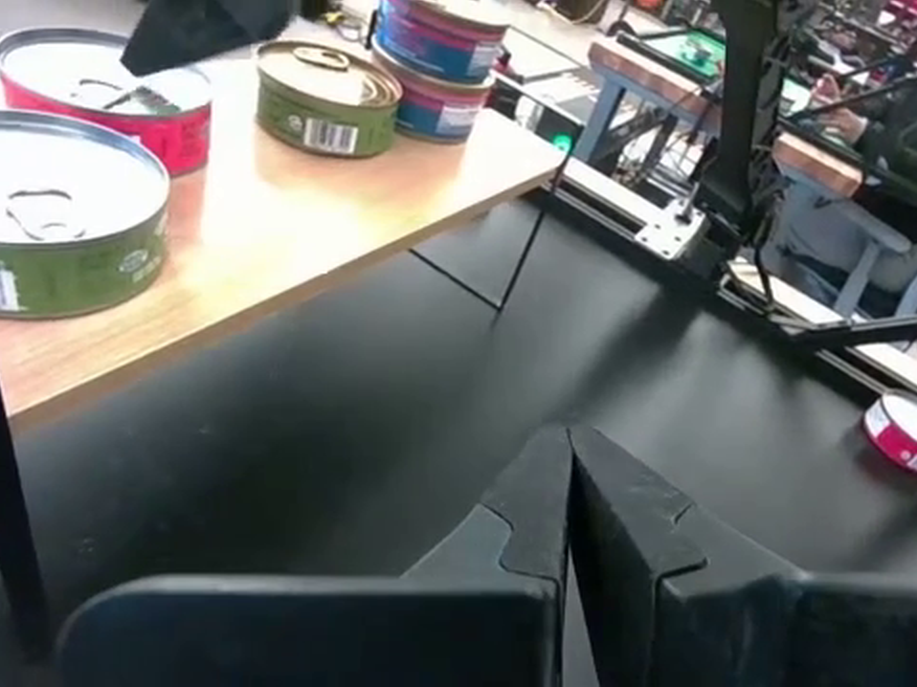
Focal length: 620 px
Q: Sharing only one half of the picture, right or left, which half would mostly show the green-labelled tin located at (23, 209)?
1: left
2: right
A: 1: left
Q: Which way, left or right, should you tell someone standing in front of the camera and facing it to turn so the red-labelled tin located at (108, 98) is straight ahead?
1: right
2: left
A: 1: right
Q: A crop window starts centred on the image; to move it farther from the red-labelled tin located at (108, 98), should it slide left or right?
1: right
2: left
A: 1: right
